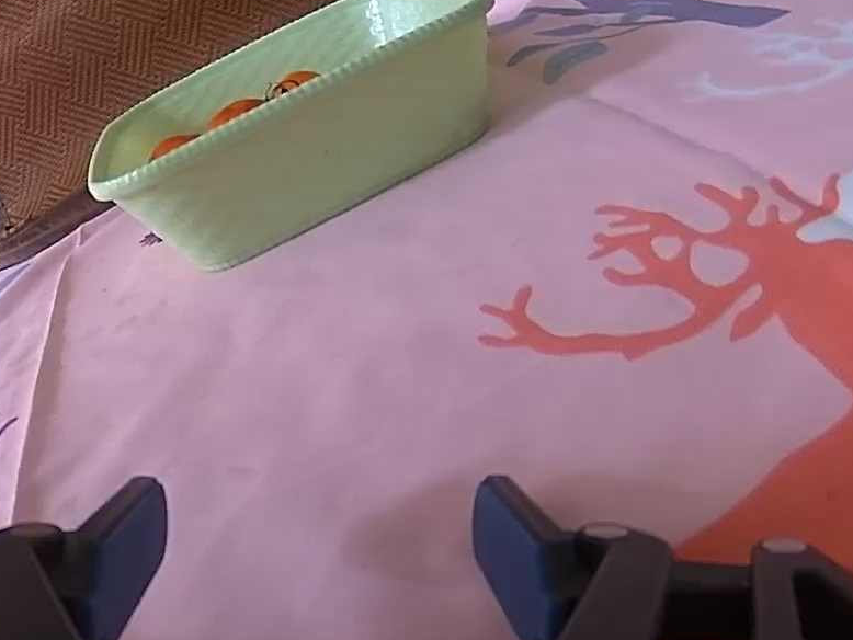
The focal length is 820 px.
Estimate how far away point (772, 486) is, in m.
0.14
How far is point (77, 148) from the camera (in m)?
0.56
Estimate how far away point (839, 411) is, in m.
0.14
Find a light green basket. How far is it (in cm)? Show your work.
Position in the image: (398, 55)
Edges: (130, 211), (485, 33)
Size in the image = sqrt((485 - 130)^2 + (211 - 33)^2) = 397 px
Actual size ≈ 14.7 cm
Depth = focal length * actual size / size in the image = 820 * 14.7 / 397 = 30.4 cm
